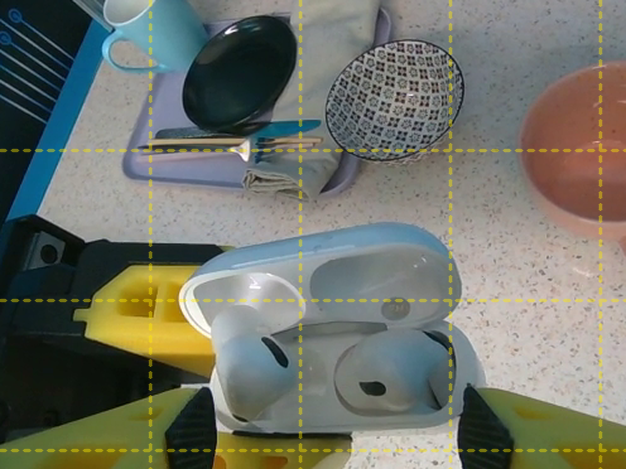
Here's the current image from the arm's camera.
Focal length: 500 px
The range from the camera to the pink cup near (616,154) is 373 millimetres.
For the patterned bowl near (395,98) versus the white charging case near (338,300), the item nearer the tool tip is the white charging case.
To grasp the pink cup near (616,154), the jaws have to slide right.
